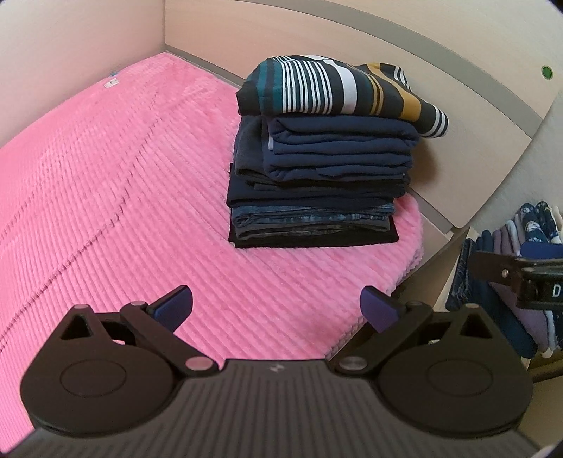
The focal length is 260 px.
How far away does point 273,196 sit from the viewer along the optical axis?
438mm

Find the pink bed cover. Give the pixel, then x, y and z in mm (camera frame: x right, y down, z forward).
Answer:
(105, 183), at (-450, -117, 581)

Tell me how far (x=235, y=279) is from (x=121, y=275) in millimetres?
236

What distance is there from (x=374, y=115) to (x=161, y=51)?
143.7cm

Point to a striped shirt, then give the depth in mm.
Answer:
[334,89], 311 mm

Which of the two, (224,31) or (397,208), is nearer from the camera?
(397,208)

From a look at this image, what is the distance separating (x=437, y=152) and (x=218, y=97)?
680mm

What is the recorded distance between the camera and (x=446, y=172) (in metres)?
0.50

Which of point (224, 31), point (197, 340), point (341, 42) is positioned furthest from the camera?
point (224, 31)

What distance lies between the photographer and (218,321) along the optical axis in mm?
431

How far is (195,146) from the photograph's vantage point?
25.85 inches

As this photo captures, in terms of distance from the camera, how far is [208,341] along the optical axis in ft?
1.34

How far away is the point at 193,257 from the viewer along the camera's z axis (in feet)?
1.61

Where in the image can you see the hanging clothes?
(510, 246)

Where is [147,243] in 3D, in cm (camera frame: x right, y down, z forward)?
(-26.7, 3.2, 50.1)

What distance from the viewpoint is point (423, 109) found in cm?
31.8

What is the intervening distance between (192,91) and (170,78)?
189mm

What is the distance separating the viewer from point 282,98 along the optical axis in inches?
12.41

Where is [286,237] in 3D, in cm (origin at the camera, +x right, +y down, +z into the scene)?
(1.8, 1.8, 50.1)

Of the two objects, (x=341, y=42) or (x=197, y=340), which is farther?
(x=341, y=42)
